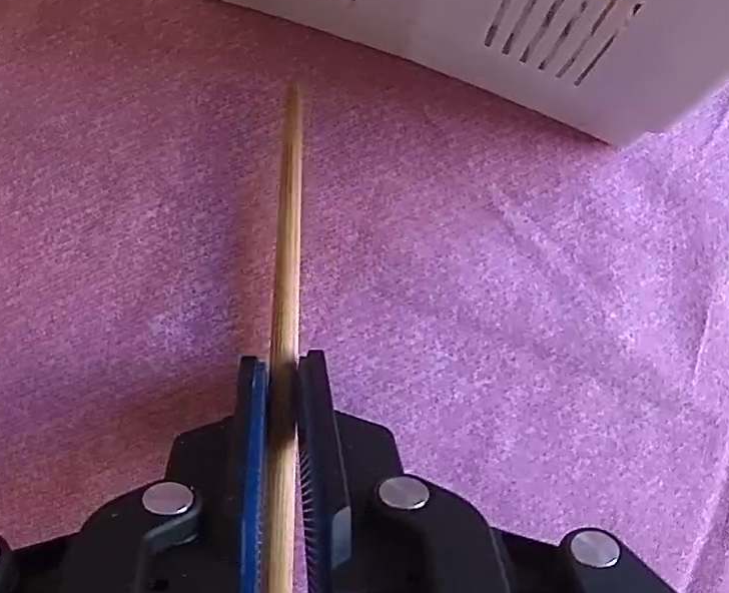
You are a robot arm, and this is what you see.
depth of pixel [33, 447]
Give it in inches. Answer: Pixel [33, 447] sits 5.0 inches from the camera.
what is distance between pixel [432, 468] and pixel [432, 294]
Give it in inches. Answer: The distance from pixel [432, 468] to pixel [432, 294] is 1.6 inches.
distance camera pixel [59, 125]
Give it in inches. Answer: The distance from the camera to pixel [59, 125] is 5.5 inches.
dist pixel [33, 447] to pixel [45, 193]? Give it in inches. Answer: The distance separating pixel [33, 447] and pixel [45, 193] is roughly 2.5 inches.
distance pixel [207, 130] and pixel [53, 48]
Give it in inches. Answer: Pixel [207, 130] and pixel [53, 48] sit about 2.1 inches from each other.
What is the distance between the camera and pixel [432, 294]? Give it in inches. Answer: From the viewpoint of this photo, pixel [432, 294] is 5.6 inches away.
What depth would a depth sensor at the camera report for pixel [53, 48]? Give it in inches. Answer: The range from the camera to pixel [53, 48] is 5.6 inches.
